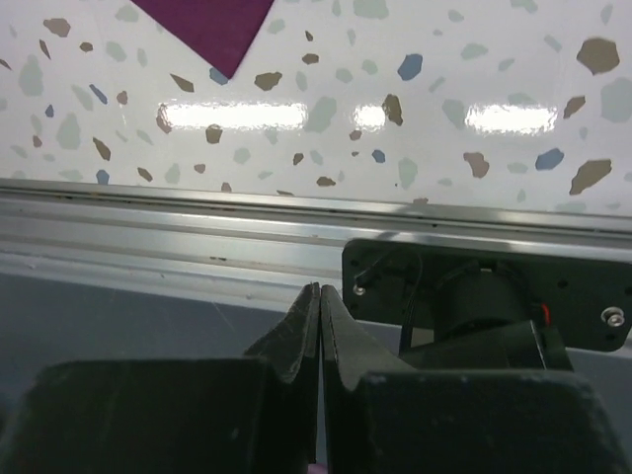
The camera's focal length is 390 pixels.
How far is point (307, 27) from where the picture was taken in cm? Number only. 22.7
Point (228, 133) — depth in cm? Number only. 27.3
Please tell me the depth of point (104, 237) as seen from the camera. In cm, please. Number only. 35.2
What's the range from the camera to point (603, 222) in cm? Number only. 24.3
How much distance separates the camera from point (421, 114) in cm? Number only. 23.6
what is distance of point (583, 231) to the camera
In cm, please. Number only. 24.9
Depth of point (498, 236) from the viewer in cm? Number only. 26.1
